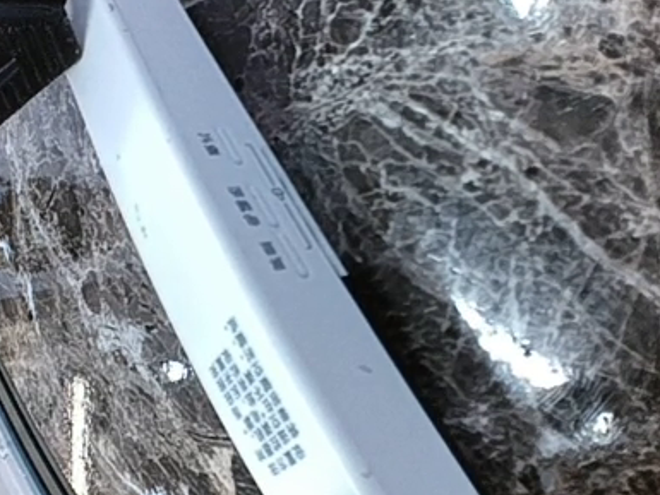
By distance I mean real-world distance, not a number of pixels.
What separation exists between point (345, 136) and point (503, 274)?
0.040 metres

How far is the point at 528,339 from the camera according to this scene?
0.089 metres

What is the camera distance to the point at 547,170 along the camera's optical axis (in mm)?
84

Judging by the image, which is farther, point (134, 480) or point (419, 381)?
point (134, 480)

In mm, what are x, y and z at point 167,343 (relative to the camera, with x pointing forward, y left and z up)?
(167, 48, -28)

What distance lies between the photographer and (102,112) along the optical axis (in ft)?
0.414

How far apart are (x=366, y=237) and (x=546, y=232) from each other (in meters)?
0.036

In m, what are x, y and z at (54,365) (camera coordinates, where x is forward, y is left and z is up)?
(0.246, 0.127, -0.053)

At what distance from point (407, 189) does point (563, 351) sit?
0.127 feet

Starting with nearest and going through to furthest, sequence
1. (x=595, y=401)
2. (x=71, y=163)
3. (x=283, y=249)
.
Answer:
(x=595, y=401) → (x=283, y=249) → (x=71, y=163)

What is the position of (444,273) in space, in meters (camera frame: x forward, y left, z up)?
(0.099, -0.020, -0.004)

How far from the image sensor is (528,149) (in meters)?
0.086

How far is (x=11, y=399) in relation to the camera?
31.9 cm

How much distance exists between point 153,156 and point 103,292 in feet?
0.319

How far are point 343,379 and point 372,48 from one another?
5.9 centimetres

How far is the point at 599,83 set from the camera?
0.076 m

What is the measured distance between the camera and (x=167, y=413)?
17.4cm

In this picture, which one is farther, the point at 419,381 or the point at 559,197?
the point at 419,381

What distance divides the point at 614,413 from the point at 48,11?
14.4 centimetres

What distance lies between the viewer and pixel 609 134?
7.6cm

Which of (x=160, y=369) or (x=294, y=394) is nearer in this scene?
(x=294, y=394)

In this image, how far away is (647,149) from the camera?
73 millimetres

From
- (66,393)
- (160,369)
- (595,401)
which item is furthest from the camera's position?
(66,393)
